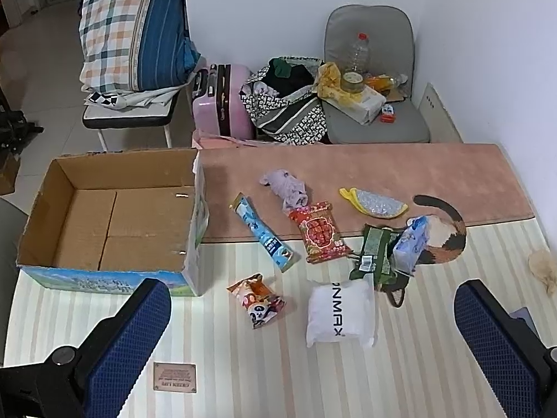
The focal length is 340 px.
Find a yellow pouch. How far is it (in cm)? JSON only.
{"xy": [373, 201], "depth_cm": 65.3}
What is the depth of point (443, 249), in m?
0.635
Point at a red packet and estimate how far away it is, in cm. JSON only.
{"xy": [319, 232], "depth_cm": 60.8}
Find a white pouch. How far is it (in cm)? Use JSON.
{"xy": [341, 315], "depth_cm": 48.4}
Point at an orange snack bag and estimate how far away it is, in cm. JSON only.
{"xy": [257, 299], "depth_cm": 49.7}
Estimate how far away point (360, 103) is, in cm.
122.9
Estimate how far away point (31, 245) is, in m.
0.453
